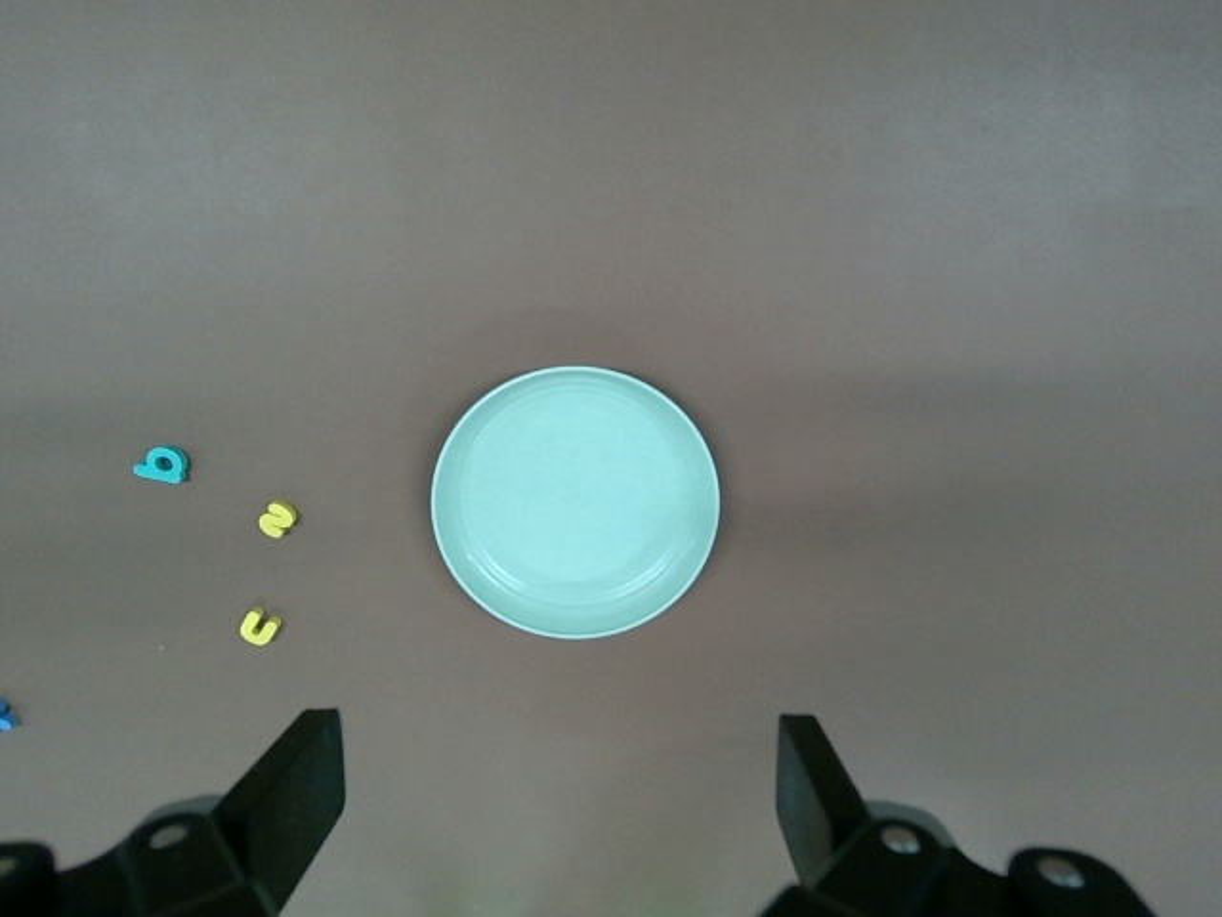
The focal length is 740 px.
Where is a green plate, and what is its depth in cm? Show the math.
Pixel: (575, 501)
Edge pixels: (430, 503), (720, 503)
Apparent size = 720 - 430 = 290 px
True size: about 20.0 cm
Depth = focal length * true size / apparent size = 740 * 20.0 / 290 = 51.0 cm
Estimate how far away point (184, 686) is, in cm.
56.3
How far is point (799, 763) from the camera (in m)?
0.129
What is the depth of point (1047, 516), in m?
0.547
